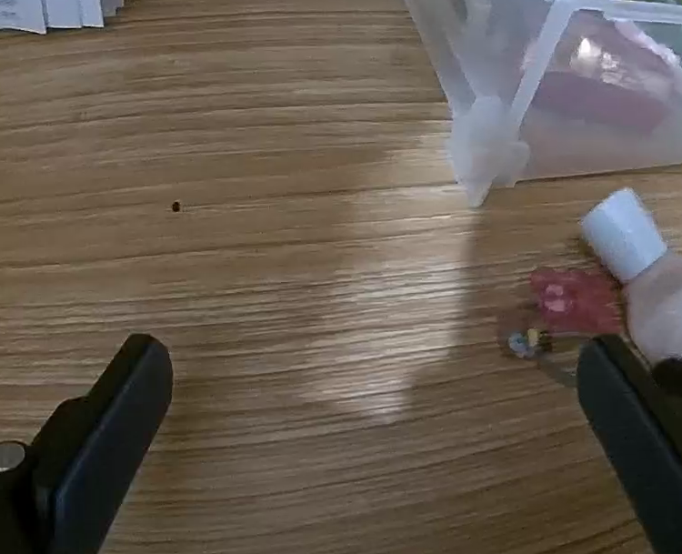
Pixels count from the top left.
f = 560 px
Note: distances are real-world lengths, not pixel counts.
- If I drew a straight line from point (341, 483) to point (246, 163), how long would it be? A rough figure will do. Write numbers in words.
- ten centimetres
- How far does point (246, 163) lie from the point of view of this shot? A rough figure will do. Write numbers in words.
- seventeen centimetres
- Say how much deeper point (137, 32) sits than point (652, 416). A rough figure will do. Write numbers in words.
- twelve centimetres
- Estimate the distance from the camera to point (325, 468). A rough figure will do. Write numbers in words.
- thirteen centimetres
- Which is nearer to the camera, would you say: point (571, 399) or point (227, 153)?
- point (571, 399)
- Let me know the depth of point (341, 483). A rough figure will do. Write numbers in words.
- thirteen centimetres
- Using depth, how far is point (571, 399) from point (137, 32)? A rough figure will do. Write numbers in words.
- twenty centimetres
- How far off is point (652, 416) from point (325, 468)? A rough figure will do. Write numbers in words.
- eight centimetres
